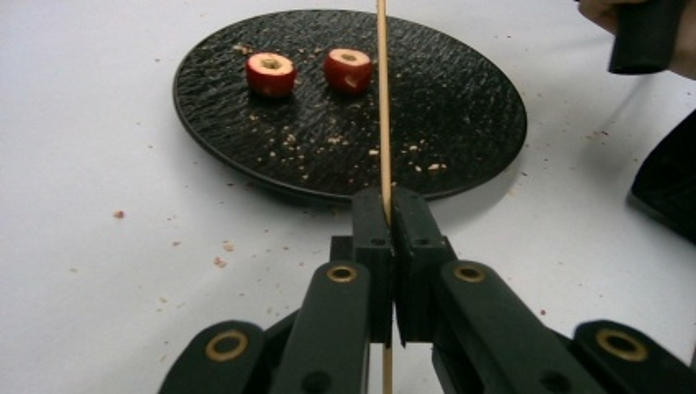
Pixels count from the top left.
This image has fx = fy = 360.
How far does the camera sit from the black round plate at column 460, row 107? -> 22.8 cm
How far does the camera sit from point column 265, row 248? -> 15.6 cm
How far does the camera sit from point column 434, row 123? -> 21.5 cm
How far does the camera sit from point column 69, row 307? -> 13.0 cm
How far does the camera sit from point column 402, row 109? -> 22.6 cm
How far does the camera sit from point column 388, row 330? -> 8.1 cm
